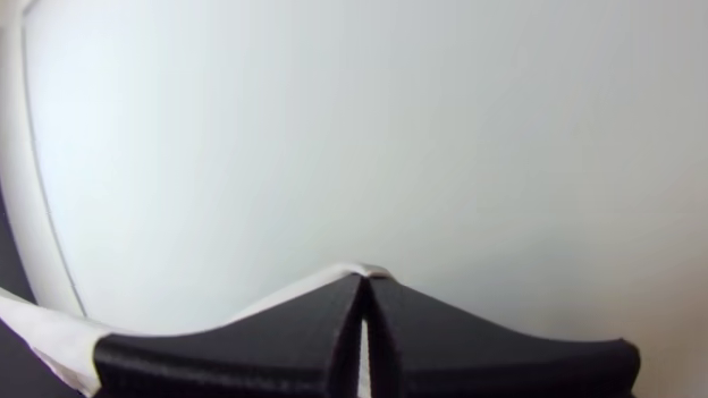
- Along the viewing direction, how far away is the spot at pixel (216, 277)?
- 68.9 cm
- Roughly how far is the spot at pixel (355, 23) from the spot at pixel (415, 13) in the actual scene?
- 8.2 cm
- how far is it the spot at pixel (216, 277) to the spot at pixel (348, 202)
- 31.8 cm
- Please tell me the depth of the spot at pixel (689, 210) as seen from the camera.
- 39.1 cm
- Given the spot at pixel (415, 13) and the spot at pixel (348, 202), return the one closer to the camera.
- the spot at pixel (415, 13)
